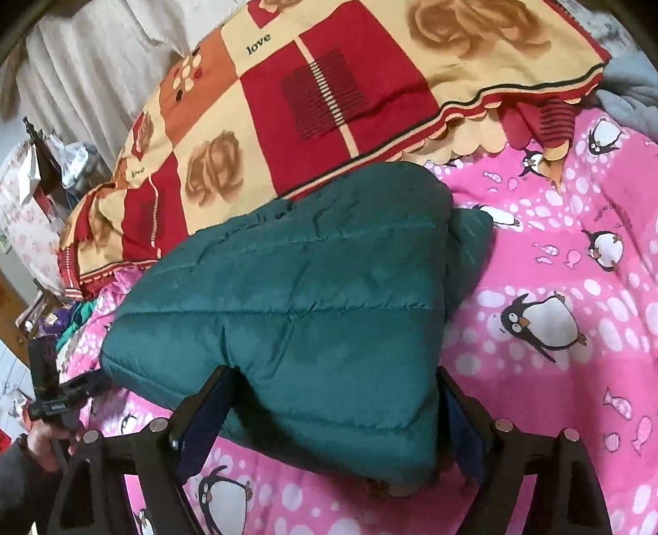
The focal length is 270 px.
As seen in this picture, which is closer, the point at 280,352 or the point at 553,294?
the point at 280,352

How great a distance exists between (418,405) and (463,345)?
0.228 ft

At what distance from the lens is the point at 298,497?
99 mm

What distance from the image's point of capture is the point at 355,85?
31.5 centimetres

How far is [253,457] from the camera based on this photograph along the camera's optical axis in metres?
0.13

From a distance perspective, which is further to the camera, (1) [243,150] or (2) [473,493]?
(1) [243,150]

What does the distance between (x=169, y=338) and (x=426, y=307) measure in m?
0.15

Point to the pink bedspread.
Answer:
(561, 293)

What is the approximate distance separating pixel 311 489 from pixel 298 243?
138 mm

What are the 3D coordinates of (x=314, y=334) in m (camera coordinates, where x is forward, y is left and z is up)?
(0.108, 0.006, -0.028)

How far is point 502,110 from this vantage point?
229 mm

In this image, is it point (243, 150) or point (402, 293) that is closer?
point (402, 293)

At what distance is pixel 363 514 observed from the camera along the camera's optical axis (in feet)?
0.27

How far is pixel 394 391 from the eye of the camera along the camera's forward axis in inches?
3.28

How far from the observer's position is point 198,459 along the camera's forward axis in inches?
2.55

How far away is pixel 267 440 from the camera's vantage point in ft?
0.33

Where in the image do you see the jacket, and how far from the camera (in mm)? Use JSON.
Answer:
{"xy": [302, 293], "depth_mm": 122}

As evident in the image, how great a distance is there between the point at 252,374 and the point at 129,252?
710 millimetres

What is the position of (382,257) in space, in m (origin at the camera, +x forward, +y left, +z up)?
(0.123, -0.025, 0.005)
